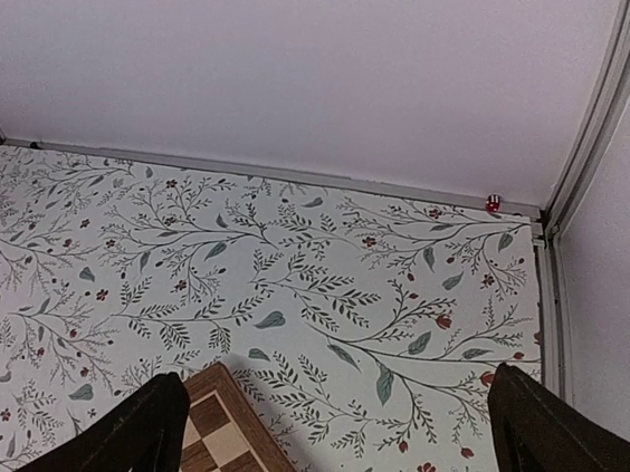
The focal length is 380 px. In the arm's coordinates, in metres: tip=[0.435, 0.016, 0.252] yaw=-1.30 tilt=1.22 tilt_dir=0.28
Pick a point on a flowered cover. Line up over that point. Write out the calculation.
Flowered cover: at (363, 315)
Going straight down, the gripper lands at: (348, 468)
Offset right in the picture ≈ 0.021 m
Offset up in the picture ≈ 0.151 m
Picture right, in the arm's axes = (cos(yaw), sin(yaw)) = (cos(-1.30), sin(-1.30)) = (0.267, -0.964)
Picture up, in the arm's axes = (-sin(yaw), cos(yaw)) = (0.964, 0.267)
Move = offset right * picture right + offset up * picture up = 0.021 * (0.267, -0.964) + 0.151 * (0.964, 0.267) = (0.151, 0.020) m
Target = tip + move = (0.435, 0.016) + (0.151, 0.020) = (0.586, 0.036) m
Length of the move = sqrt(0.151^2 + 0.020^2) = 0.152 m
Lined up already (within 0.02 m)? 0.152 >= 0.02, so no
